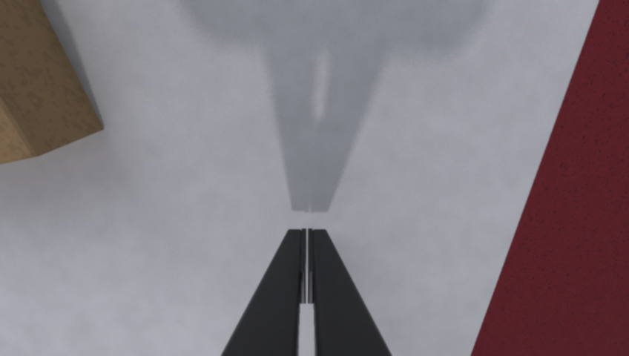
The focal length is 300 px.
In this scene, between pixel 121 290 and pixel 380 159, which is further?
pixel 121 290

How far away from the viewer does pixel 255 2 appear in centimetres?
10.6

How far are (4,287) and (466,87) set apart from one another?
0.252 m

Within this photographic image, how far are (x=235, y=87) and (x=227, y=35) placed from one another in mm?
19

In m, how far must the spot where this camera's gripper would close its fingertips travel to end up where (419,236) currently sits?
0.056

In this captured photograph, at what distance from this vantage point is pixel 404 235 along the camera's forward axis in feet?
0.479

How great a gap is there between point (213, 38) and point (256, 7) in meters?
0.019

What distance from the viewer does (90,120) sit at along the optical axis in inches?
4.66

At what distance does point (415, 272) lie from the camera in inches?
6.13

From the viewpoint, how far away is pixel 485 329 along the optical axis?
137.5 centimetres

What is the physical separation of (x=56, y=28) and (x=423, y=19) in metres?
0.134

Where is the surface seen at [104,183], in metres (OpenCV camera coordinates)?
(-0.096, 0.003, 0.136)

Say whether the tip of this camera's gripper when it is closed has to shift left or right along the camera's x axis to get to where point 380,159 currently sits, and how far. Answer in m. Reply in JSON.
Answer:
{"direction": "right", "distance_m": 0.032}

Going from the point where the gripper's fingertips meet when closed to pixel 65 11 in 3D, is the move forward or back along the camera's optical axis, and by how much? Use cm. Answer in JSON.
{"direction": "back", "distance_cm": 2.4}

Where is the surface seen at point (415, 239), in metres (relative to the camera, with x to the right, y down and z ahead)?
(0.049, 0.030, 0.147)

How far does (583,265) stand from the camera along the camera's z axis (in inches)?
47.79

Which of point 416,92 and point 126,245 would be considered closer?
point 416,92

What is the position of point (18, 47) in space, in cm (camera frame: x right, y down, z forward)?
(-9.4, -4.2, 9.6)

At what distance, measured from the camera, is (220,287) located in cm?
16.2

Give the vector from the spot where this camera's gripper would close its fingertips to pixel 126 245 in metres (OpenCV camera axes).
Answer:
(-0.091, 0.006, 0.019)

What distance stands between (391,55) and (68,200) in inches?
6.19

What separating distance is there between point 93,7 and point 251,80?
0.060 meters

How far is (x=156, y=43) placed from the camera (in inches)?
4.40

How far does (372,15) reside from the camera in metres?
0.107
